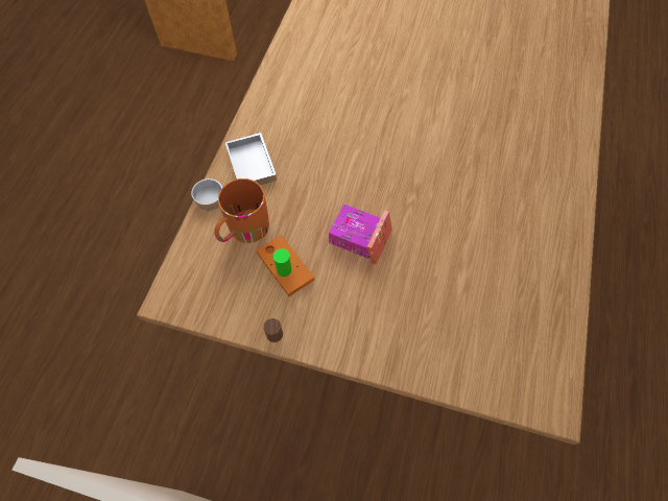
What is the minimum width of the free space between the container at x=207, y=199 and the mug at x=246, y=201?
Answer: 4.2 centimetres
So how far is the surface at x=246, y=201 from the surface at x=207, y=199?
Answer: 10.6 centimetres
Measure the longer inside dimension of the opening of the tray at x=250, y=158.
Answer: 12.7 centimetres
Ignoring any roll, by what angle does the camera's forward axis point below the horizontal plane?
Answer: 62 degrees
